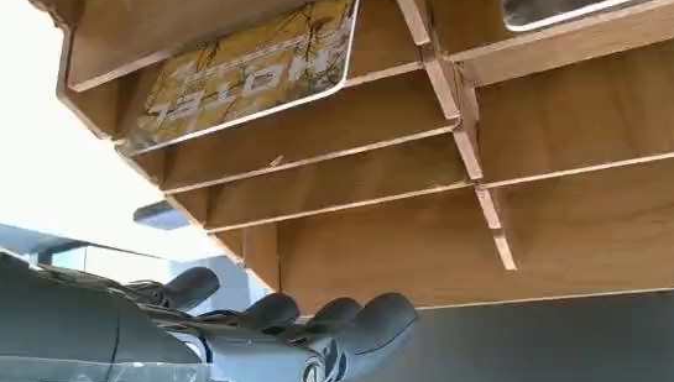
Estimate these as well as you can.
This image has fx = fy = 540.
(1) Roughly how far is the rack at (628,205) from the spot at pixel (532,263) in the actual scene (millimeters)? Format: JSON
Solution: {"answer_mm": 38}
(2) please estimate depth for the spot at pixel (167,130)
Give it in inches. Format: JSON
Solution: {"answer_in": 4}
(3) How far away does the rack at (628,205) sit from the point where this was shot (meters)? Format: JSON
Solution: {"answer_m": 0.20}
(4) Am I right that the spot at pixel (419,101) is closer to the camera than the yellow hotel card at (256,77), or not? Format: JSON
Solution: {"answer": false}
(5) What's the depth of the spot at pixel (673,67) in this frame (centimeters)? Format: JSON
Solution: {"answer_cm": 16}
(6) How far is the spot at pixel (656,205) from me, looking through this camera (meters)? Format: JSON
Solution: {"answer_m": 0.19}
